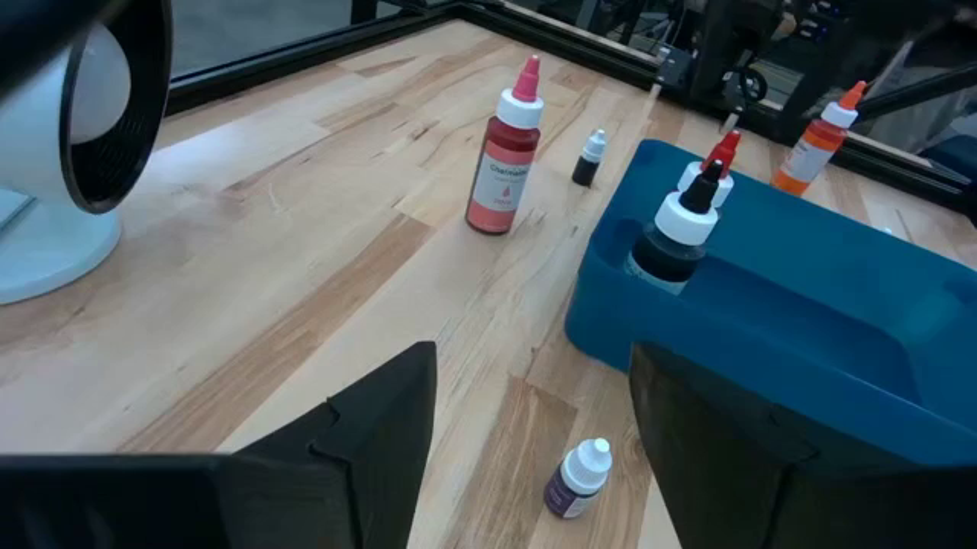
Input: Check whether the blue bin at x=855, y=359 lies right of the TCP. Write 1 for yes and 0 for no.
Output: 1
Input: Looking down from my wrist, is the white cap at x=577, y=476 off to my left? Write 1 for yes and 0 for no.
Output: 0
Input: Would the gripper still be short of the blue bin at x=855, y=359 after advancing 10 cm in the direction it points? Write 1 for yes and 0 for no.
Output: 1
Input: how far away is the white cap at x=577, y=476 from the camera in this shot
Measure in cm.
Output: 19.7 cm.
